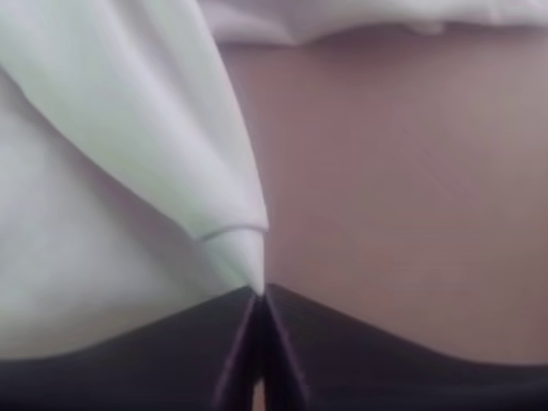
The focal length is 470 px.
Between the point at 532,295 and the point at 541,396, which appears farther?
the point at 532,295

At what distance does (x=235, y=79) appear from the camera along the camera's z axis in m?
0.223

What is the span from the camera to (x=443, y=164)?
9.05 inches

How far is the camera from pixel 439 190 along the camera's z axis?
225 mm

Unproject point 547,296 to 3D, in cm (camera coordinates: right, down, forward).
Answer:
(14.7, 5.1, 21.9)

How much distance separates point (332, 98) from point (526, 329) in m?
0.157

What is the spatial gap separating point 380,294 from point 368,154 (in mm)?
67

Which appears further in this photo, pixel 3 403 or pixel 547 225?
pixel 547 225

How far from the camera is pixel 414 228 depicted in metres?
0.217

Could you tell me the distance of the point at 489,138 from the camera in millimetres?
241

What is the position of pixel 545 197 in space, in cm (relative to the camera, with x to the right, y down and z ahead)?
(15.6, -0.2, 23.7)

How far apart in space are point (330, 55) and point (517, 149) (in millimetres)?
120

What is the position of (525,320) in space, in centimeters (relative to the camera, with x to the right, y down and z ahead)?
(13.0, 6.1, 21.3)

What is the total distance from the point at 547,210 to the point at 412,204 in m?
0.090

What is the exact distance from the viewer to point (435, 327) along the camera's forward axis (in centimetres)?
20.5

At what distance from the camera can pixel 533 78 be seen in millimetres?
262

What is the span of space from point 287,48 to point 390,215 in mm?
100

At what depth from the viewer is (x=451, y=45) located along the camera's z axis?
0.256m

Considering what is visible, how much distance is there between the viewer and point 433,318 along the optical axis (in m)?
0.206

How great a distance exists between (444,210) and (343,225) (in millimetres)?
55

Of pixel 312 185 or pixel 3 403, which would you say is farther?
pixel 312 185
